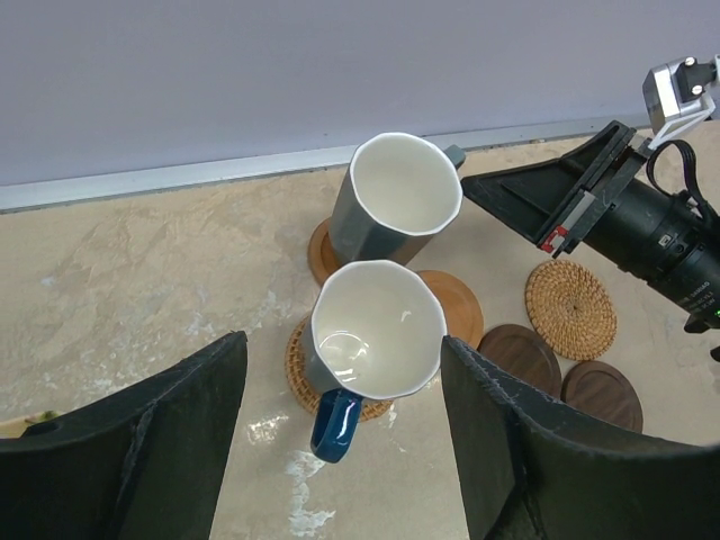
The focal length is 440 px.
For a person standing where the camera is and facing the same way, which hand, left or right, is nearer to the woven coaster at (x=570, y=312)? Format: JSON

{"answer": "right"}

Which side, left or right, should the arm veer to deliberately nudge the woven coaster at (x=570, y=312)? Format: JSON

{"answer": "right"}

